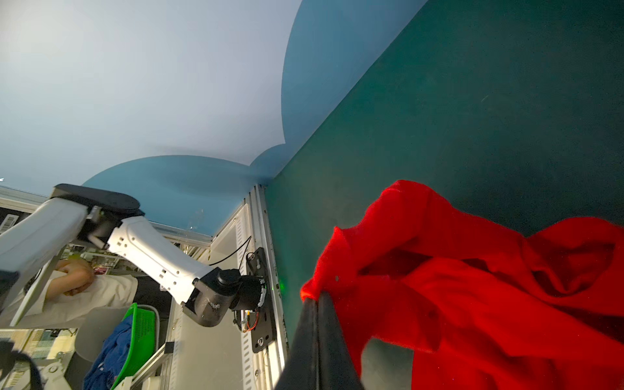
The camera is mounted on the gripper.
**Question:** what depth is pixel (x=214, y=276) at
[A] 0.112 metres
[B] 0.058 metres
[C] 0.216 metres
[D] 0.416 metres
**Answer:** [D]

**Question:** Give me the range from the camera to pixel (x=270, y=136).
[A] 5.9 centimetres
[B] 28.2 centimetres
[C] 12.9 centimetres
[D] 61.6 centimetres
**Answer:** [D]

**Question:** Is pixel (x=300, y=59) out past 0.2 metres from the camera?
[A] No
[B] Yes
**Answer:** [B]

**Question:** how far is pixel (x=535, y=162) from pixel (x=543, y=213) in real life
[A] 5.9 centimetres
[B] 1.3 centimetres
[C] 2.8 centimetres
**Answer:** [A]

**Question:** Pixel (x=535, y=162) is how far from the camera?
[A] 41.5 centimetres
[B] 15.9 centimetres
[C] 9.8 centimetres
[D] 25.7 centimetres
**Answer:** [D]

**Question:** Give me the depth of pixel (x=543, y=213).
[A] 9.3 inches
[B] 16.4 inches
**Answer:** [A]

